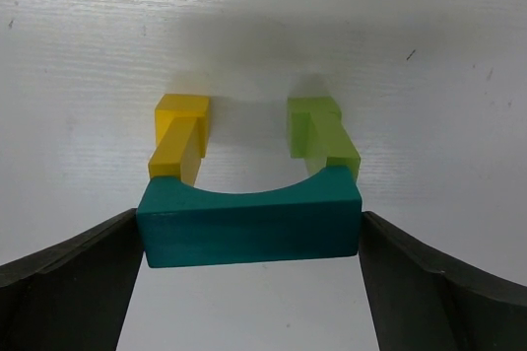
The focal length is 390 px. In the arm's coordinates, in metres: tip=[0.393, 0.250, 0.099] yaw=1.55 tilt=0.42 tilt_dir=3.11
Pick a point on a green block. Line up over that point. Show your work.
Green block: at (318, 138)
Where the gripper would land: (249, 219)
Gap right in the image: about 0.029 m
Gap up in the image: about 0.022 m
Image right, in the arm's axes = (cos(yaw), sin(yaw)) = (cos(1.55), sin(1.55)) = (0.021, 1.000)
Image up, in the arm's axes = (-sin(yaw), cos(yaw)) = (-1.000, 0.021)
Move = gap right * image right + gap up * image up = 0.029 * (0.021, 1.000) + 0.022 * (-1.000, 0.021) = (-0.021, 0.029) m
New position = tip + move = (0.393, 0.250) + (-0.021, 0.029) = (0.372, 0.279) m
Distance to move = sqrt((-0.021)^2 + 0.029^2) = 0.036 m
Lined up already (within 0.02 m)? 0.036 >= 0.02, so no
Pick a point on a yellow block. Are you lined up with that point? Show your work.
Yellow block: at (175, 105)
Where the gripper would land: (249, 219)
Gap right in the image: about -0.039 m
Gap up in the image: about 0.027 m
Image right, in the arm's axes = (cos(yaw), sin(yaw)) = (cos(1.55), sin(1.55)) = (0.021, 1.000)
Image up, in the arm's axes = (-sin(yaw), cos(yaw)) = (-1.000, 0.021)
Move = gap right * image right + gap up * image up = -0.039 * (0.021, 1.000) + 0.027 * (-1.000, 0.021) = (-0.028, -0.038) m
New position = tip + move = (0.393, 0.250) + (-0.028, -0.038) = (0.365, 0.212) m
Distance to move = sqrt((-0.028)^2 + (-0.038)^2) = 0.047 m
Lined up (within 0.02 m)? 0.047 >= 0.02, so no
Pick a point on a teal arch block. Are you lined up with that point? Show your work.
Teal arch block: at (309, 219)
Where the gripper would land: (249, 219)
Gap right in the image: about 0.021 m
Gap up in the image: about 0.009 m
Image right, in the arm's axes = (cos(yaw), sin(yaw)) = (cos(1.55), sin(1.55)) = (0.021, 1.000)
Image up, in the arm's axes = (-sin(yaw), cos(yaw)) = (-1.000, 0.021)
Move = gap right * image right + gap up * image up = 0.021 * (0.021, 1.000) + 0.009 * (-1.000, 0.021) = (-0.009, 0.021) m
New position = tip + move = (0.393, 0.250) + (-0.009, 0.021) = (0.384, 0.271) m
Distance to move = sqrt((-0.009)^2 + 0.021^2) = 0.023 m
Lined up (within 0.02 m)? 0.023 >= 0.02, so no
